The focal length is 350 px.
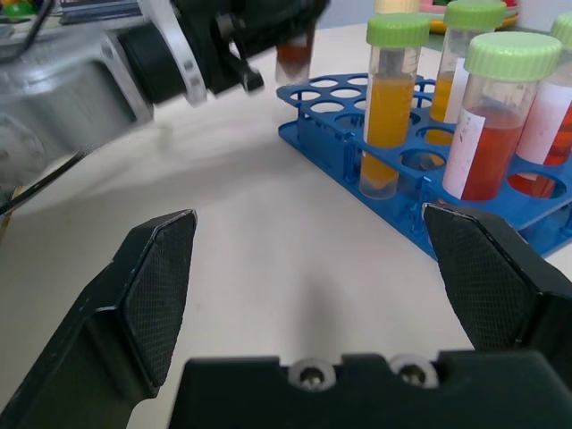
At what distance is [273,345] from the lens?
0.165 meters

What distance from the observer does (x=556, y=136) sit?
0.637ft

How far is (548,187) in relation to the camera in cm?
19.8

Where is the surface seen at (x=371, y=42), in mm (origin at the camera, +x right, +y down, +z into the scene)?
(51, -97, 198)

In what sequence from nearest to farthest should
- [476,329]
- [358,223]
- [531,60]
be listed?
[476,329]
[531,60]
[358,223]

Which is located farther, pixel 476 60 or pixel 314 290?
pixel 314 290

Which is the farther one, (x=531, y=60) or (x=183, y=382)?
(x=531, y=60)

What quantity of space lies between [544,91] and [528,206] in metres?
0.064

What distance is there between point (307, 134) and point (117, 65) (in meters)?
0.155

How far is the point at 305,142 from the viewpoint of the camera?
30.9 centimetres

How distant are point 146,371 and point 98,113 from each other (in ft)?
0.586

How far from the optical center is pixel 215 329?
0.174m

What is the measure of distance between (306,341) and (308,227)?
0.084m

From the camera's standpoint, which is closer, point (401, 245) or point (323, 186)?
point (401, 245)

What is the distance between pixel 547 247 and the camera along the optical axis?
0.666ft

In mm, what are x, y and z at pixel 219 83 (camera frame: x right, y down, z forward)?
(-41, -86, 232)

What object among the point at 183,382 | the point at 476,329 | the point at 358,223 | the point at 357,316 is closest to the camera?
the point at 183,382

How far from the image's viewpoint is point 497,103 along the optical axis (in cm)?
15.1

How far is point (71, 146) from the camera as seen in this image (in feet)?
0.668

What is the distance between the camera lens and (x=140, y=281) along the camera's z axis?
65 millimetres

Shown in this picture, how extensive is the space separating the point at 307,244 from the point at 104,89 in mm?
148

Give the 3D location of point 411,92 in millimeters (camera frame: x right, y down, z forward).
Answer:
(80, -75, 217)

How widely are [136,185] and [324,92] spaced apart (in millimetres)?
180
